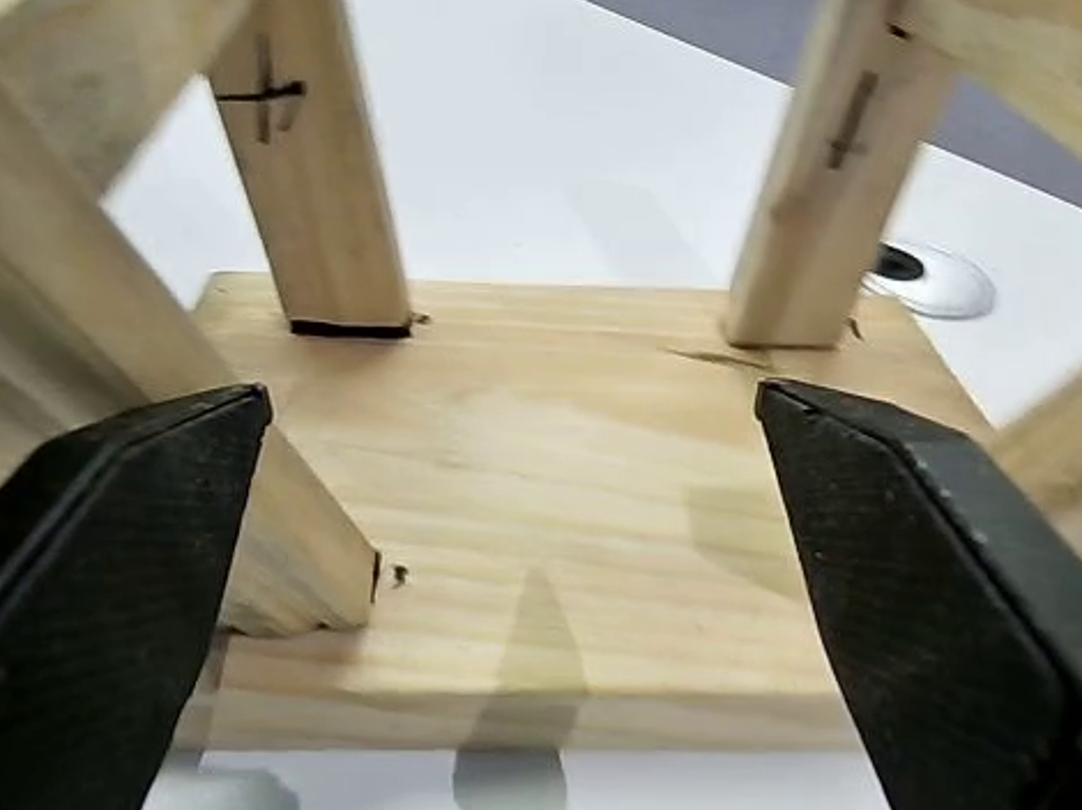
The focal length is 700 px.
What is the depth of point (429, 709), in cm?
14.6
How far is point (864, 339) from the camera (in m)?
0.23
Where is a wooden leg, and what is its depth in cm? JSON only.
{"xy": [873, 90], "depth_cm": 17.5}
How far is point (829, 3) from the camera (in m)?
0.17
